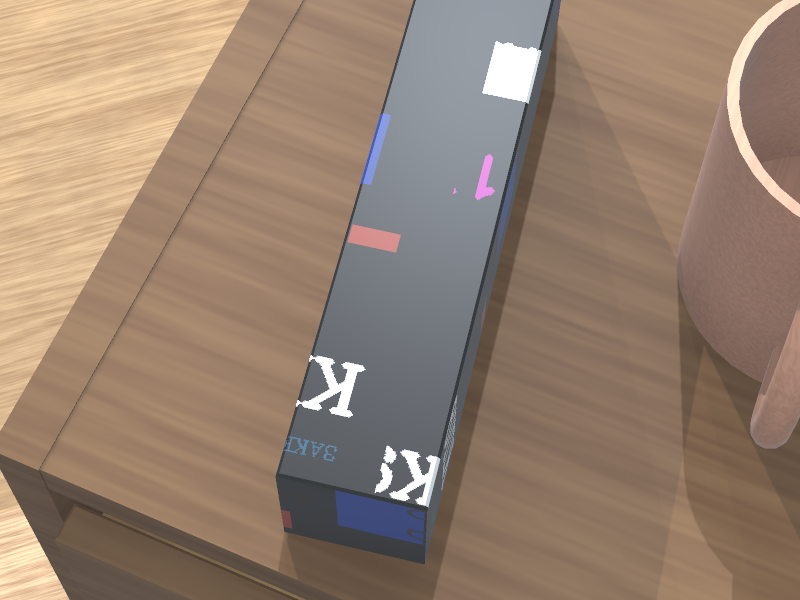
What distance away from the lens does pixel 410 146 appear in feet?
1.63

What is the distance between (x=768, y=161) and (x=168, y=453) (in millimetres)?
196

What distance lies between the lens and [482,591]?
1.597 feet

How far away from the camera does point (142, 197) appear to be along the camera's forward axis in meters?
0.54

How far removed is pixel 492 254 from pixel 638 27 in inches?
4.60

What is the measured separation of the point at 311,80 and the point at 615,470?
0.504ft

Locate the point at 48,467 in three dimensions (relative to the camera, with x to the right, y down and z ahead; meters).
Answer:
(-0.097, 0.046, 0.502)

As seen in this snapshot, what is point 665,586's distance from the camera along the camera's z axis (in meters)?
0.49

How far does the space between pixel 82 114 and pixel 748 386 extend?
1822 millimetres

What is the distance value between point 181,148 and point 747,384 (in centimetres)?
18.0

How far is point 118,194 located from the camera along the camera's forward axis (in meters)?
2.20

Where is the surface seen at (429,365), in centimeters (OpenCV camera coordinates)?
(0.8, 1.7, 46.9)

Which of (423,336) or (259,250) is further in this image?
(259,250)

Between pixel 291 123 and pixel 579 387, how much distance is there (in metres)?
0.12

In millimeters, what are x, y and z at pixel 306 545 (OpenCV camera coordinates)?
(-25, 66, 492)

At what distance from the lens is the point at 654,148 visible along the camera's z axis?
0.55 meters

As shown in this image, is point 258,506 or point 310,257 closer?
point 258,506

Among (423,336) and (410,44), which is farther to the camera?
(410,44)

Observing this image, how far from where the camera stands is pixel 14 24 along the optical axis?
2.31 metres

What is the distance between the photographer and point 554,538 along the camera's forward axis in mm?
493

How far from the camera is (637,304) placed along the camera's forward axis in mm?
525
